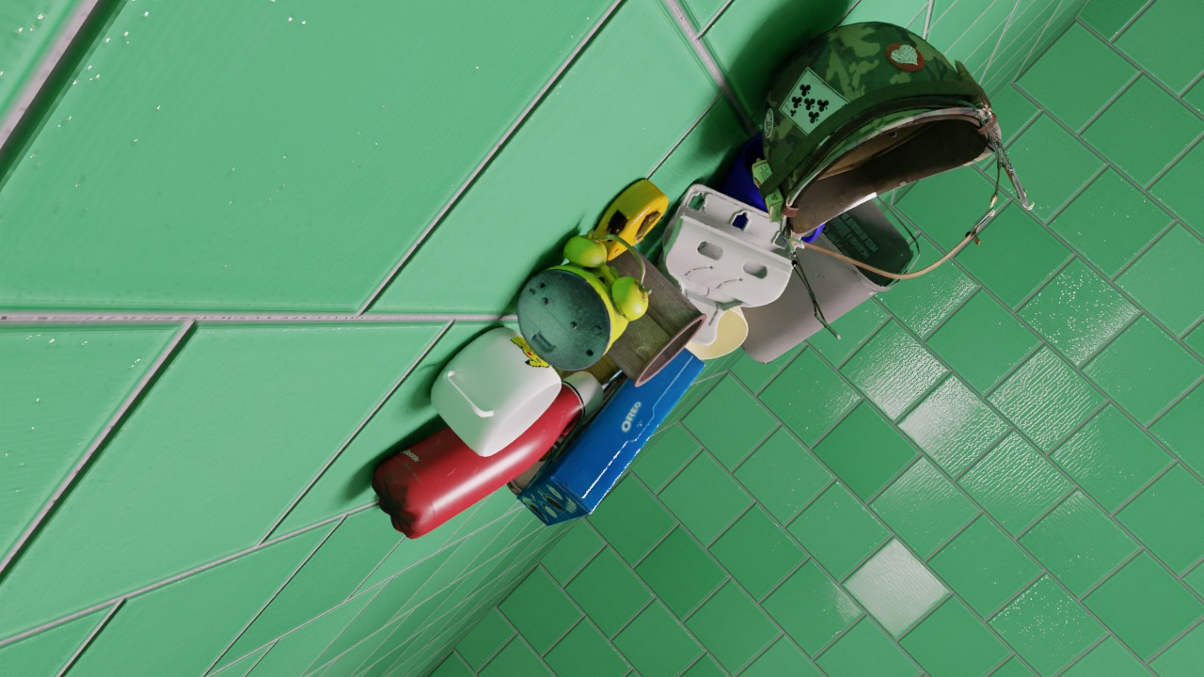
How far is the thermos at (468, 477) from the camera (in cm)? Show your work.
Opposite edges: (383, 511), (599, 382)
Physical size across the line of sight ≈ 23.4 cm
Size in pixels = √((599 - 383)² + (511 - 382)²) = 252 px
Focal length ≈ 860 px
Distance = focal length · physical size / size in pixels = 860 · 23.4 / 252 = 79.9 cm
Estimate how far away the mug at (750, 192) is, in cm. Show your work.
Opposite edges: (726, 170), (823, 227)
Physical size across the line of sight ≈ 11.3 cm
Size in pixels = √((823 - 726)² + (227 - 170)²) = 113 px
Distance = focal length · physical size / size in pixels = 860 · 11.3 / 113 = 86.0 cm
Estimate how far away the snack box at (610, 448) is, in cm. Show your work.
Opposite edges: (684, 349), (541, 521)
Physical size across the line of sight ≈ 24.5 cm
Size in pixels = √((684 - 541)² + (521 - 349)²) = 224 px
Distance = focal length · physical size / size in pixels = 860 · 24.5 / 224 = 94.1 cm
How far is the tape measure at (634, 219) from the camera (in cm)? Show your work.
Opposite edges: (668, 198), (607, 260)
Physical size across the line of sight ≈ 7.1 cm
Size in pixels = √((668 - 607)² + (260 - 198)²) = 87 px
Distance = focal length · physical size / size in pixels = 860 · 7.1 / 87 = 70.2 cm
